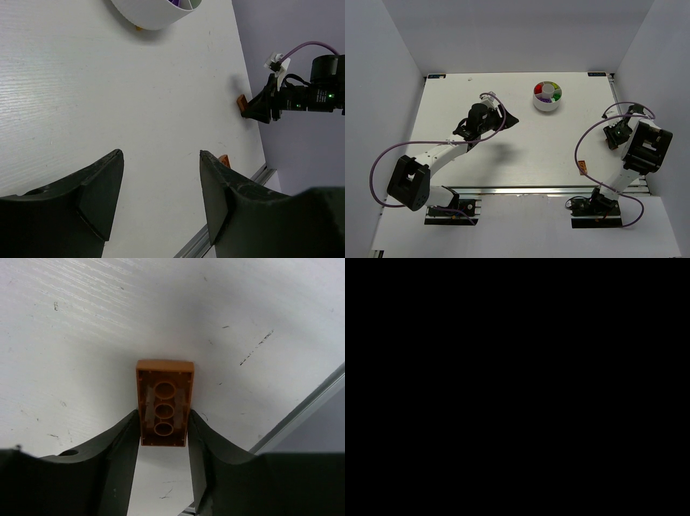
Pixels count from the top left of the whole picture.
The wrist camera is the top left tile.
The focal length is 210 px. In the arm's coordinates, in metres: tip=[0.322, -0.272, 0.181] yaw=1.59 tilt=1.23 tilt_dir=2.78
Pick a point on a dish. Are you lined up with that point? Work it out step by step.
Dish: at (156, 13)
Going straight down, the gripper lands at: (69, 161)
Gap right in the picture ≈ 0.072 m
Gap up in the picture ≈ 0.208 m
Picture right, in the arm's axes = (cos(yaw), sin(yaw)) = (cos(1.59), sin(1.59)) = (-0.019, 1.000)
Picture up, in the arm's axes = (-sin(yaw), cos(yaw)) = (-1.000, -0.019)
Move = gap right · picture right + gap up · picture up = 0.072 · (-0.019, 1.000) + 0.208 · (-1.000, -0.019) = (-0.209, 0.068) m
New position = tip + move = (0.322, -0.272) + (-0.209, 0.068) = (0.113, -0.204) m
Distance to move = √((-0.209)² + 0.068²) = 0.220 m
Lined up (within 0.02 m)? 0.220 ≥ 0.02, so no
